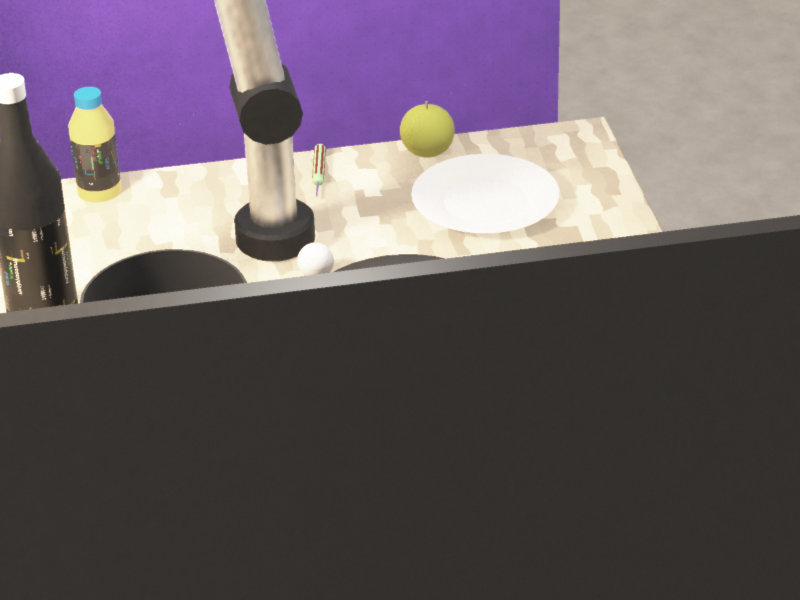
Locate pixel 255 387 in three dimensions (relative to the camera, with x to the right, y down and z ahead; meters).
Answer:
(-0.121, 0.073, 1.797)

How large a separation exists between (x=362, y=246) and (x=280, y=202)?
11.1cm

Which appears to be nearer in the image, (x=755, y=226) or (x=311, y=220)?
(x=755, y=226)

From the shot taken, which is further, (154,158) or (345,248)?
(154,158)

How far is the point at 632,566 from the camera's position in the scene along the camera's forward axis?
199.2 centimetres

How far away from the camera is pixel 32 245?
85.96 inches

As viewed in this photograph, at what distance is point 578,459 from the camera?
190.6 cm

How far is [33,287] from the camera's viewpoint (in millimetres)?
2213

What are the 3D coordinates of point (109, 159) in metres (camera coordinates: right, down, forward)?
(-0.333, -0.161, 2.467)

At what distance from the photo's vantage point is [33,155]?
7.051ft

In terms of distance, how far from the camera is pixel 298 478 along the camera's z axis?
1861mm

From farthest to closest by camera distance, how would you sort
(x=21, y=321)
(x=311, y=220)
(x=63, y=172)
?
1. (x=63, y=172)
2. (x=311, y=220)
3. (x=21, y=321)

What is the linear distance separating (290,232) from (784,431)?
0.666 metres

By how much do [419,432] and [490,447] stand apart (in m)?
0.068

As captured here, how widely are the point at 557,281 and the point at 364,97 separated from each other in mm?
1117

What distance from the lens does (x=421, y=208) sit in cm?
243.6

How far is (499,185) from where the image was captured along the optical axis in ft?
8.173
